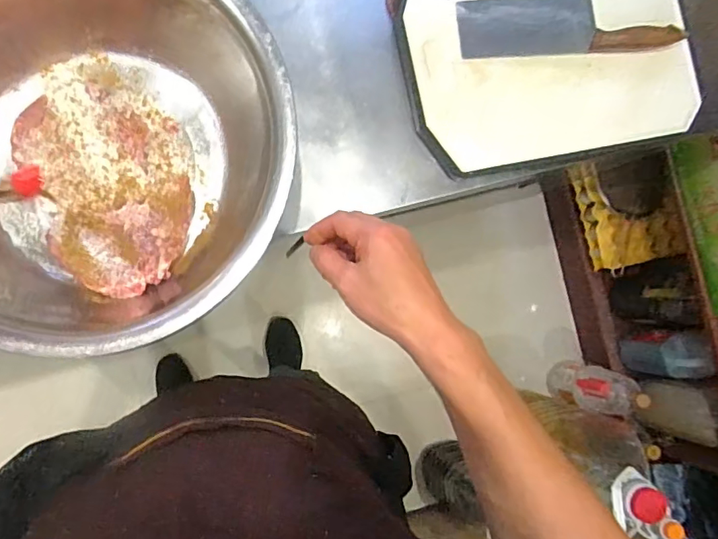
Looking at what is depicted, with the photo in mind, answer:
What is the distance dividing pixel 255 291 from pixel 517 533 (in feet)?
3.525

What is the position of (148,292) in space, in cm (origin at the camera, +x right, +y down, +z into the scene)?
(-25.5, 2.8, 59.7)

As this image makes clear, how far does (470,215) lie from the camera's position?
1.435 meters

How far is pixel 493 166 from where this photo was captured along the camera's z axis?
71.4 cm

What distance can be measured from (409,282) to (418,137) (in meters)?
0.355

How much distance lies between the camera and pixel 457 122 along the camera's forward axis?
2.313ft

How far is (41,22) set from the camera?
1.827 feet

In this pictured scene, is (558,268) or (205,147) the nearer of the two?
(205,147)

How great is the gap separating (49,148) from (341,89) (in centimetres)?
36.4

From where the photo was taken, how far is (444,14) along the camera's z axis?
705 millimetres

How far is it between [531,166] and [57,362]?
1.179m

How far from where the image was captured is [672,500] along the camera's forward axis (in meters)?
1.480

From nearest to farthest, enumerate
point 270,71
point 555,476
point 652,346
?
point 555,476
point 270,71
point 652,346

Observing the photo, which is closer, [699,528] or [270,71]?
[270,71]

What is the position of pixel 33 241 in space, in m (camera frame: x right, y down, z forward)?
(-0.400, -0.034, 0.588)

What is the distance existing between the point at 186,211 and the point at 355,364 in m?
0.861

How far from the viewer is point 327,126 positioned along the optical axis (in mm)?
687

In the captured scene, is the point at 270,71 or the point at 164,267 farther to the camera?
the point at 164,267

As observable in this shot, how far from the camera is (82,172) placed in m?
0.559

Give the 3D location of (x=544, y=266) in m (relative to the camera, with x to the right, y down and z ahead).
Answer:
(0.496, -0.008, 1.528)

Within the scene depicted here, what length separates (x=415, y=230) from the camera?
1402 mm

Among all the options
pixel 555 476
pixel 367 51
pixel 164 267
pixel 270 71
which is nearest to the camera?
pixel 555 476

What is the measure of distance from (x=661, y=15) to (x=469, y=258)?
838mm
